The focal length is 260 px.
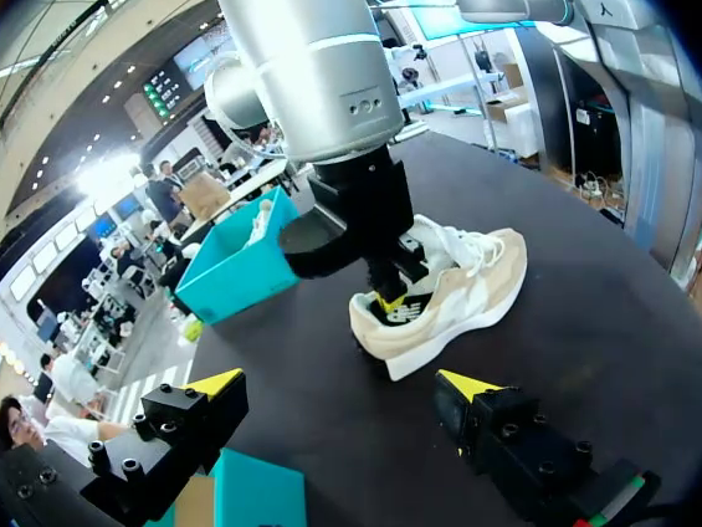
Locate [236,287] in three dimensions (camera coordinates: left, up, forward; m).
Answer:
(0.268, -0.055, 0.575)

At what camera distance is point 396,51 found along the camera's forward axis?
2.269 m

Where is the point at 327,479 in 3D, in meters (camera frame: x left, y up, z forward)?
(0.027, -0.268, 0.246)

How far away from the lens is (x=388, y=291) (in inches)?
10.61

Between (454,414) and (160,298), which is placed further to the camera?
(160,298)

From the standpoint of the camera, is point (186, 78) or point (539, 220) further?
point (186, 78)

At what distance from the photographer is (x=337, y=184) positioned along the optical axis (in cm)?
18.6

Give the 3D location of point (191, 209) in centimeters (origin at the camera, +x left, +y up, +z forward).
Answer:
(138.9, 49.1, 197.6)

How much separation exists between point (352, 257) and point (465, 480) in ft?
0.864

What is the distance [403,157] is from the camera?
914 millimetres

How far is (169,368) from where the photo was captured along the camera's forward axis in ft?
6.487

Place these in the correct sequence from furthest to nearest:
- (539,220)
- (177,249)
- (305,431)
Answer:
(177,249) > (539,220) > (305,431)

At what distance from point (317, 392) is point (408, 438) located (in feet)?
0.518

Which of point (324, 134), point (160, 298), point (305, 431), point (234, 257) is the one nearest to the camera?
point (324, 134)

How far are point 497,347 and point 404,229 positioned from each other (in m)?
0.209

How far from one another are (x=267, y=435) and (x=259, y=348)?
0.193m

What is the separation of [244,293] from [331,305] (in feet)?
0.778

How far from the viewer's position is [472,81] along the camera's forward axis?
188.6 cm

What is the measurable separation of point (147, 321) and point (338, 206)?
4.615 metres

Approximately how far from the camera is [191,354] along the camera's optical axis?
1.969 meters

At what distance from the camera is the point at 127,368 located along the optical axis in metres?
2.469

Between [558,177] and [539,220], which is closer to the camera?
[539,220]

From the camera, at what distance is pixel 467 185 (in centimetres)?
59.1
